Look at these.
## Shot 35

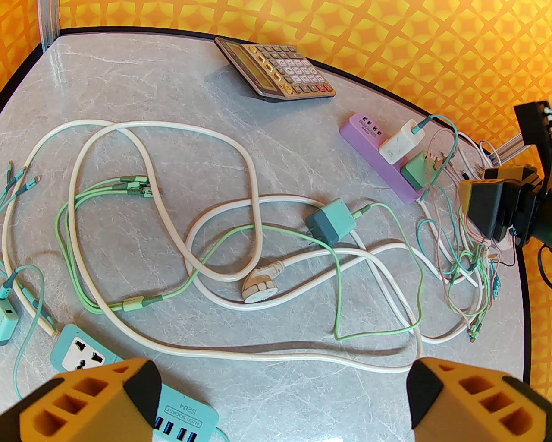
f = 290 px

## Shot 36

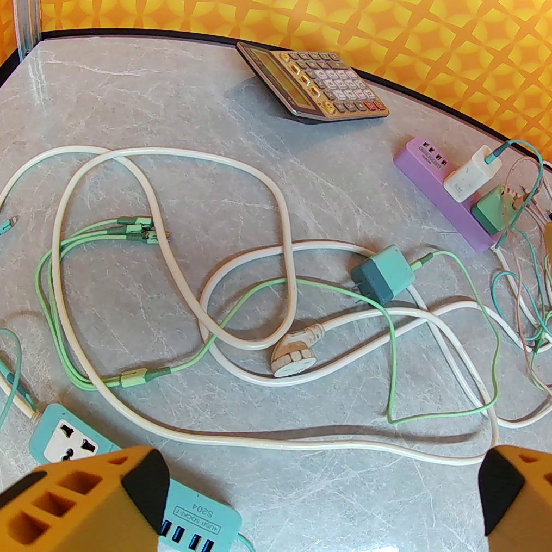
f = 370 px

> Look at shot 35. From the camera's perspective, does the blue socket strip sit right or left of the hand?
Left.
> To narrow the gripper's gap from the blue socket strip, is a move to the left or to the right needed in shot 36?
Left.
